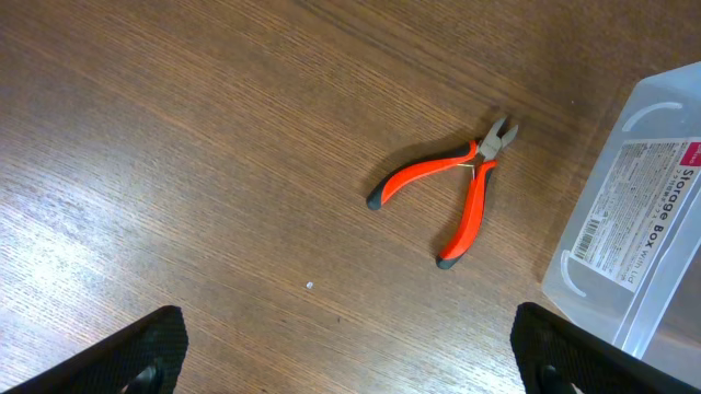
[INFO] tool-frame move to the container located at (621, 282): 5.8 inches to the right; 2.1 inches down; 3.2 inches forward
